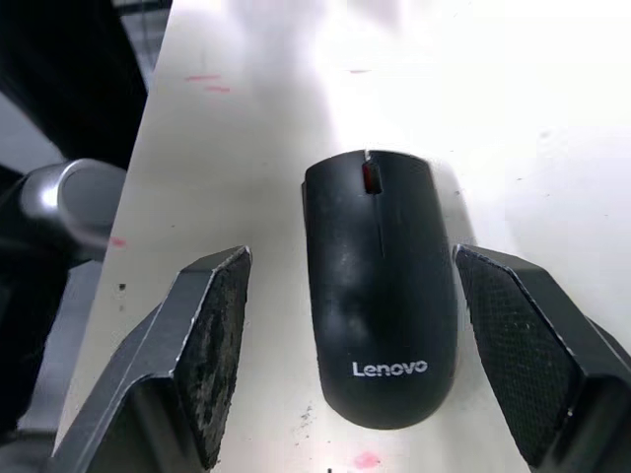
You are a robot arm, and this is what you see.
1. what's the gap in depth from the spot at pixel x=333, y=414 to the spot at pixel x=370, y=100
I need it in inches.
Approximately 2.9 inches
2. Is the mouse cover near x=380, y=296 further away from the camera than the spot at pixel x=486, y=214?
No
3. quick q: the spot at pixel x=191, y=243 farther from cam than the spot at pixel x=296, y=122?
No
4. What's the camera depth reading for the spot at pixel x=605, y=212? I need it in inches.
Approximately 7.2 inches
5. 2 inches: is the spot at pixel x=549, y=385 farther than that from the camera?
Yes
6. How far are the spot at pixel x=486, y=214 and the spot at pixel x=549, y=385 from each other? I need it in inches.
Approximately 5.4 inches
